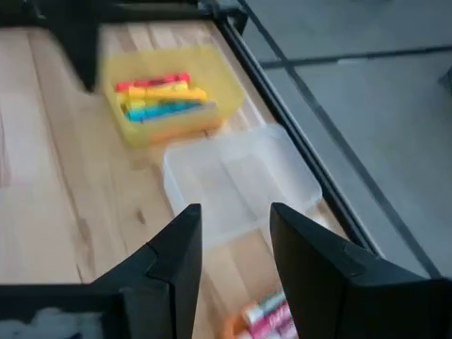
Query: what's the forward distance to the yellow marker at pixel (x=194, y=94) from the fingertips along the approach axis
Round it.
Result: 40 cm forward.
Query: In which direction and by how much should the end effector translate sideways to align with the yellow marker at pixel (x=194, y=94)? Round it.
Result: Best guess: 4 cm left.
